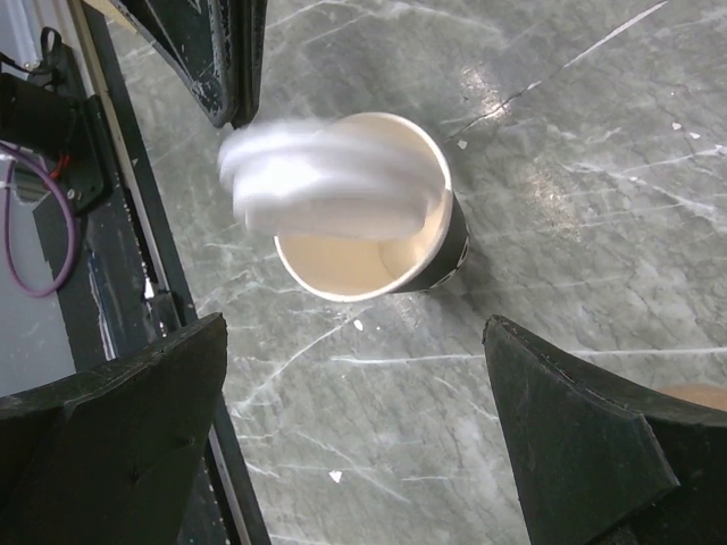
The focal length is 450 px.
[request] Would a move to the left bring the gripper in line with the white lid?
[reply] Yes.
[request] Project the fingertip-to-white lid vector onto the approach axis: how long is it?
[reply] 5.3 centimetres.
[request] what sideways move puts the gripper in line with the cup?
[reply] Left by 1.1 centimetres.
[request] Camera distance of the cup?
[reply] 21.7 centimetres.
